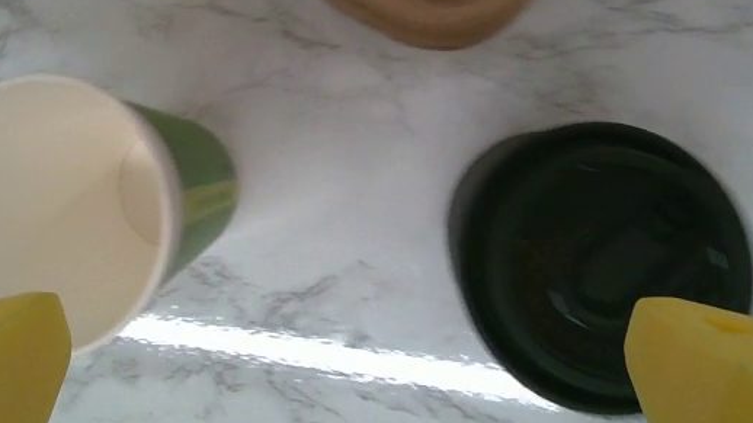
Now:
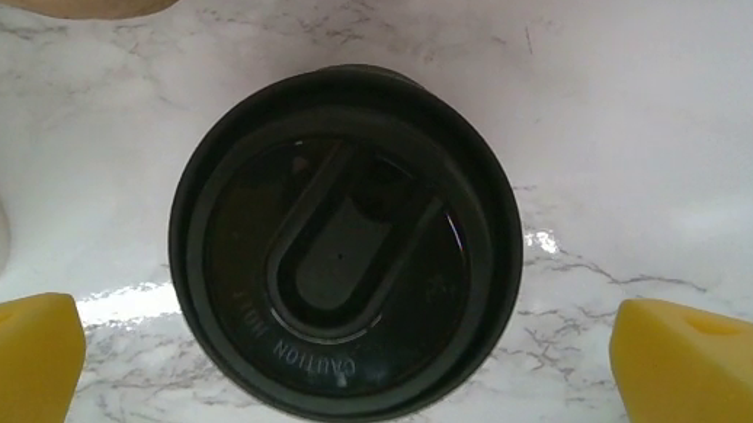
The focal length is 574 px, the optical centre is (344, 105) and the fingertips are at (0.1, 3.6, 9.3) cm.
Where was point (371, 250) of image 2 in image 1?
[647, 264]
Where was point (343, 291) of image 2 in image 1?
[617, 292]
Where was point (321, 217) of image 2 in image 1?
[612, 230]
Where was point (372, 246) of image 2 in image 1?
[650, 261]
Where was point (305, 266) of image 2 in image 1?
[590, 267]
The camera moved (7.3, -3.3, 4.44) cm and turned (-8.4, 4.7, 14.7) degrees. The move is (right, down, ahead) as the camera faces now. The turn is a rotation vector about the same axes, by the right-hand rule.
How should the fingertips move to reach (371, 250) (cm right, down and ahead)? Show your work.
Same point in image 1: (647, 264)
Lens distortion: small
Corrected for the turn = (647, 264) rotated by (8.4, -4.7, -14.7) degrees = (602, 102)
Shift in x = 602 − 371 = 231 px
Pixels from centre = 602 − 344 = 258 px
Depth = (focal length × move right − pixels from centre × move ahead) ÷ shift = (574 × 7.3 − 258 × 4.44) ÷ 231 = (4190.2 − 1145.52) ÷ 231 = 3044.68 ÷ 231 = 13.2 cm
Right of the camera = (x − centre x) × depth ÷ focal length = (371 − 344) × 13.2 ÷ 574 = 0.6 cm
Down from the camera = (y − centre y) × depth ÷ focal length = (250 − 105) × 13.2 ÷ 574 = 3.3 cm
From the fingertips = (right, down, depth) − fingertips = (0.6, 3.3, 13.2) − (0.1, 3.6, 9.3) = (0.5, -0.3, 3.9) cm
Would closing now pinch that exact spot? no
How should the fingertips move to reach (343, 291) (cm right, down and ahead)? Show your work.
Same point in image 1: (617, 292)
Lens distortion: small
Corrected for the turn = (617, 292) rotated by (8.4, -4.7, -14.7) degrees = (581, 135)
Shift in x = 581 − 343 = 238 px
Pixels from centre = 581 − 344 = 237 px
Depth = (focal length × move right − pixels from centre × move ahead) ÷ shift = (574 × 7.3 − 237 × 4.44) ÷ 238 = (4190.2 − 1052.28) ÷ 238 = 3137.92 ÷ 238 = 13.2 cm
Right of the camera = (x − centre x) × depth ÷ focal length = (343 − 344) × 13.2 ÷ 574 = 0.0 cm
Down from the camera = (y − centre y) × depth ÷ focal length = (291 − 105) × 13.2 ÷ 574 = 4.3 cm
From the fingertips = (right, down, depth) − fingertips = (0.0, 4.3, 13.2) − (0.1, 3.6, 9.3) = (-0.1, 0.7, 3.9) cm
Would closing now pinch that exact spot? no
